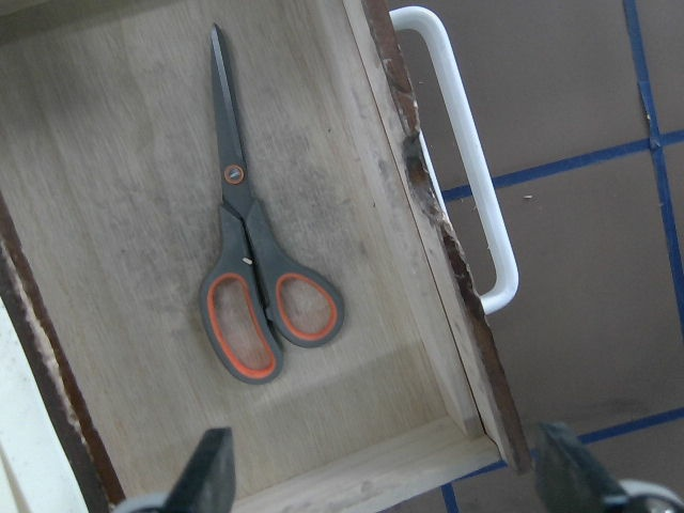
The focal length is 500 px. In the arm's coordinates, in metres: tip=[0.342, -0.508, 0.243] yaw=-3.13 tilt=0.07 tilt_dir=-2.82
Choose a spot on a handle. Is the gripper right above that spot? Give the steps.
Handle: pixel (246, 346)
Where the gripper would land: (351, 337)
Error right in the image ≈ -0.061 m
Error up in the image ≈ -0.002 m
Image right, in the arm's axes = (cos(yaw), sin(yaw)) = (cos(-3.13), sin(-3.13)) = (-1.000, -0.012)
Image up, in the arm's axes = (-sin(yaw), cos(yaw)) = (0.012, -1.000)
Move = error right × image right + error up × image up = -0.061 × (-1.000, -0.012) + (-0.002) × (0.012, -1.000) = (0.061, 0.003) m
Target = tip + move = (0.342, -0.508) + (0.061, 0.003) = (0.403, -0.505) m
Distance to move = √(0.061² + 0.003²) = 0.061 m
Lined up (within 0.02 m)? 0.061 ≥ 0.02, so no
